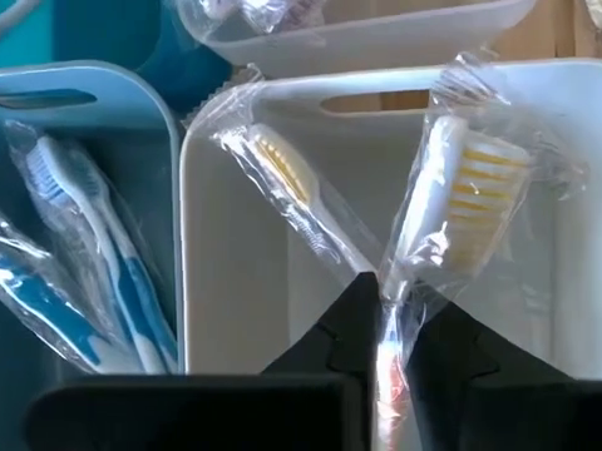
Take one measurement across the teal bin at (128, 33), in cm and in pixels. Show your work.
Physical span ≈ 9.0 cm
Edge pixels: (17, 25), (230, 69)
Span in the image = √((230 − 17)² + (69 − 25)²) = 217 px
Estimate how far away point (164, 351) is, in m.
0.191
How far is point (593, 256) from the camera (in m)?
0.139
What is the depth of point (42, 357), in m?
0.215
